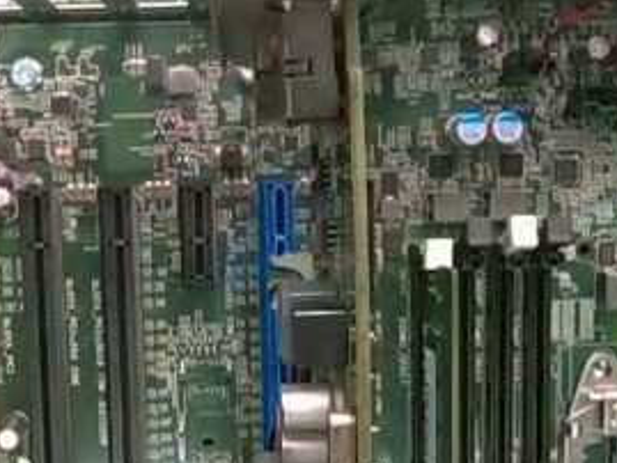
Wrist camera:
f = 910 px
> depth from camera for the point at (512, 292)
Close to 243 mm.
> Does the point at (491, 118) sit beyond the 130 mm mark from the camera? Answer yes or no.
Yes.
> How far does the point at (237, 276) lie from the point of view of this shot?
About 238 mm from the camera.
